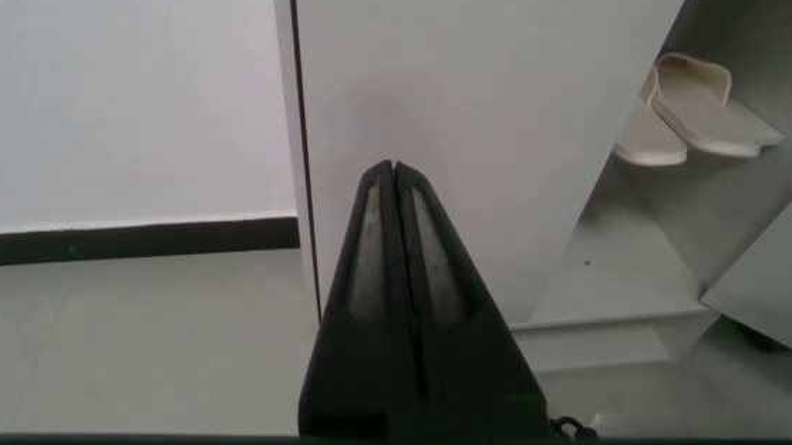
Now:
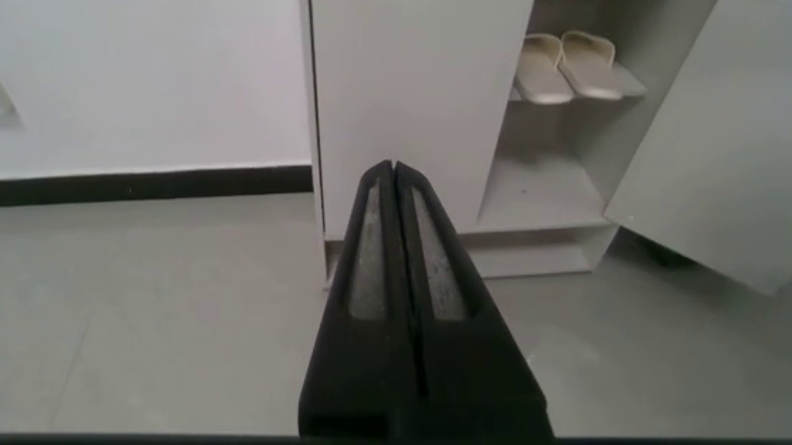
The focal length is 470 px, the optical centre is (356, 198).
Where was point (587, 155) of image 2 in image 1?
[668, 210]
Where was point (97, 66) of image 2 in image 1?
[8, 98]
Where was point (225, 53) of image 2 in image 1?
[183, 80]
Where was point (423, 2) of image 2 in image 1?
[485, 20]
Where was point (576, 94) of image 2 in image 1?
[690, 149]
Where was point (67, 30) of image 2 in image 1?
out of view
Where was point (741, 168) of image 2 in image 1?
out of view
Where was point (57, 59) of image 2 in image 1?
out of view
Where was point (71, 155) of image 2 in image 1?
out of view
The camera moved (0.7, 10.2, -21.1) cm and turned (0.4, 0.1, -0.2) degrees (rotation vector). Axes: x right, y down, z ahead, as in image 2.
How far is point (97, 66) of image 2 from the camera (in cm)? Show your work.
In image 1: (8, 98)
Lens distortion: small
Corrected for the turn = (8, 98) rotated by (-0.4, -0.1, 0.2) degrees = (8, 100)
Disparity in x = 8 - 97 = -89 px
Pixels from centre = 8 - 356 = -348 px
Depth = (focal length * move right - pixels from centre * move ahead) / disparity = (470 * 0.7 - (-348) * (-21.1)) / (-89) = (329 - 7342.8) / (-89) = -7013.8 / (-89) = 78.8 cm
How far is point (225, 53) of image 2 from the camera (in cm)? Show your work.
In image 1: (183, 80)
Lens distortion: small
Corrected for the turn = (183, 80) rotated by (-0.4, -0.1, 0.2) degrees = (183, 83)
Disparity in x = 183 - 225 = -42 px
Pixels from centre = 183 - 356 = -173 px
Depth = (focal length * move right - pixels from centre * move ahead) / disparity = (470 * 0.7 - (-173) * (-21.1)) / (-42) = (329 - 3650.3) / (-42) = -3321.3 / (-42) = 79.1 cm
